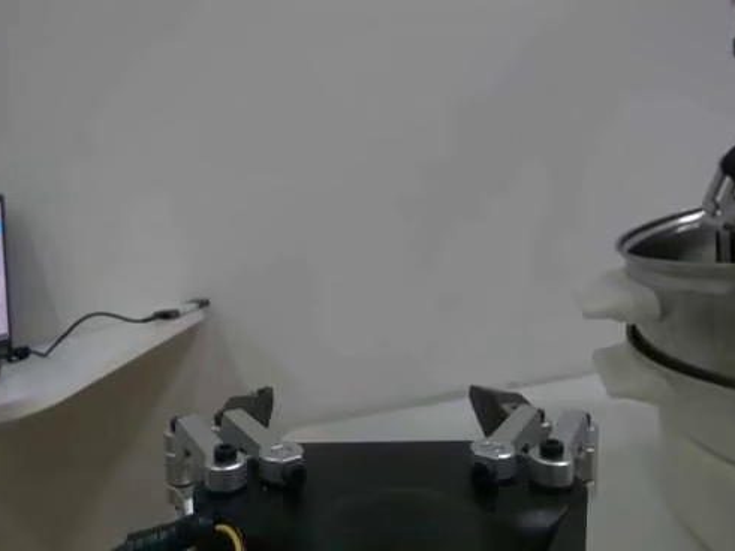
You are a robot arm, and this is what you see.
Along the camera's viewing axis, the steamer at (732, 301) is 270 millimeters out.
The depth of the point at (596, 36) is 612 millimeters.
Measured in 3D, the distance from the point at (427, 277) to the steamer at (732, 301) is 432 millimeters.
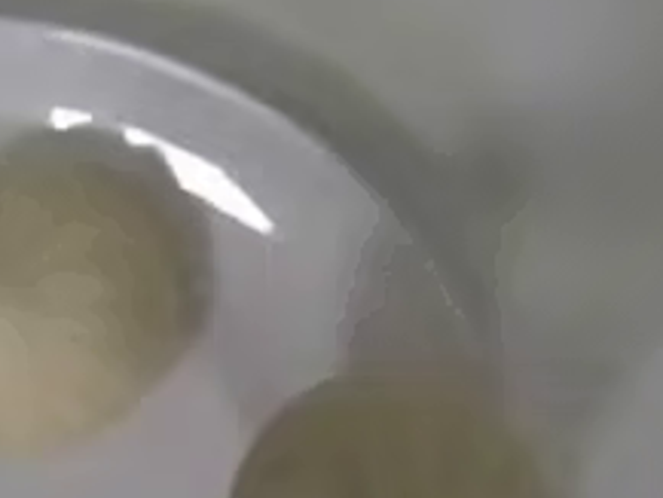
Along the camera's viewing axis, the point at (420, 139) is 337 millimeters out.
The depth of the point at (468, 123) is 339 millimeters.
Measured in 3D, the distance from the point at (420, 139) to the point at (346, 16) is 47 millimeters.
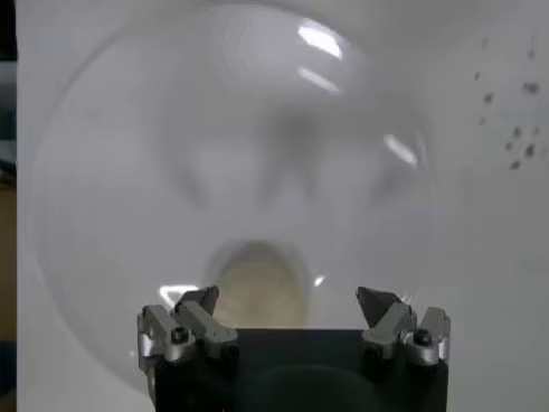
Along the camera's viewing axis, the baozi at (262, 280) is 311 millimeters out.
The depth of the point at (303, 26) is 294 millimeters.
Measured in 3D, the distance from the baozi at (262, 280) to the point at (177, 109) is 159 millimeters.
